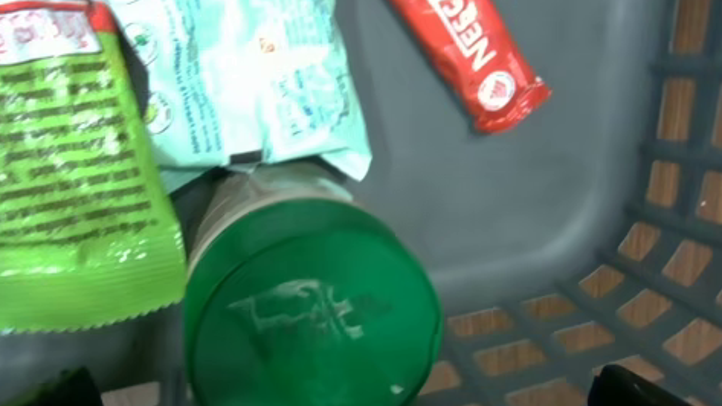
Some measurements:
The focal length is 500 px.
Would panning the wrist camera slightly right bring the packet at <222, 6> nearer the image centre?

no

Is it true that the packet at <222, 6> is anywhere but the left half of the image?

no

